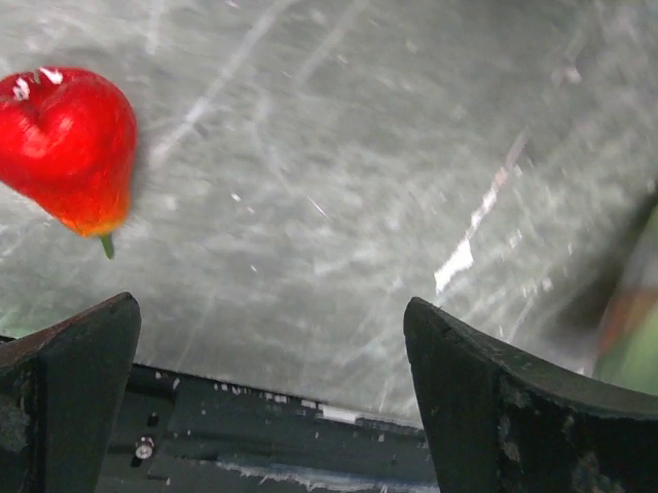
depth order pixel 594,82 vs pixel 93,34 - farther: pixel 594,82
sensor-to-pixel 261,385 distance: 29 cm
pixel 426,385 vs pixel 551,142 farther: pixel 551,142
